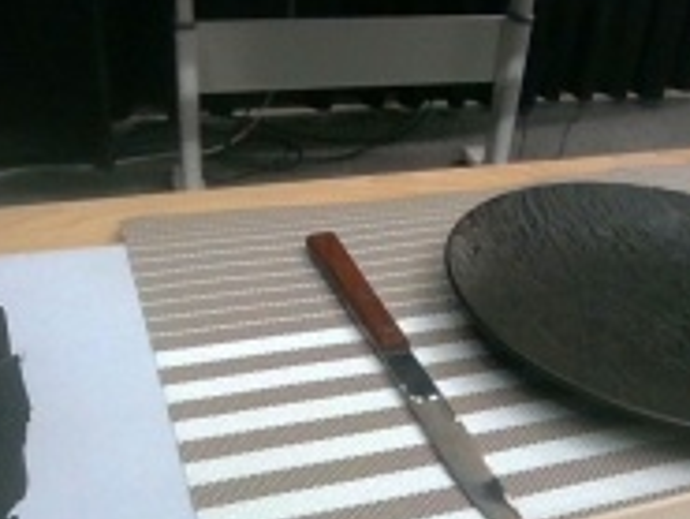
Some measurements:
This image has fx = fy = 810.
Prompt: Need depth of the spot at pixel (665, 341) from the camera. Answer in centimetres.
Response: 34.6 cm

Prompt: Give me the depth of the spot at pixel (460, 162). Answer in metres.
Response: 2.107 m

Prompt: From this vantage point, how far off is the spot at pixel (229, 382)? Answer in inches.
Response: 12.4 in

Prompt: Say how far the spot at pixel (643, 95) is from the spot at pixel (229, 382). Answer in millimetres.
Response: 2600 mm

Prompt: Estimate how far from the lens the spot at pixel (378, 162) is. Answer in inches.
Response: 81.6 in

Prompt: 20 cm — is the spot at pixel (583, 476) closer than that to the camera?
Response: no

